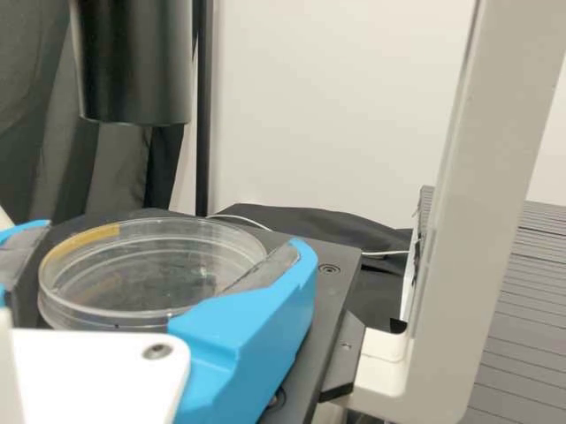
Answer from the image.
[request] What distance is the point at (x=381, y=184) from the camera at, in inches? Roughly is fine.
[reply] 36 in
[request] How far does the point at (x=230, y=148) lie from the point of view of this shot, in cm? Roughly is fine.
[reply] 99 cm
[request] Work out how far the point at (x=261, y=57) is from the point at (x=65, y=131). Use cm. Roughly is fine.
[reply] 44 cm
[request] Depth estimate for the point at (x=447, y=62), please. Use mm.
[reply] 776 mm
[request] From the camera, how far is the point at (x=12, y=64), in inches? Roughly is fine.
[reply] 27 in
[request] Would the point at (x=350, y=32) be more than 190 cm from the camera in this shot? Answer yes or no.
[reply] no
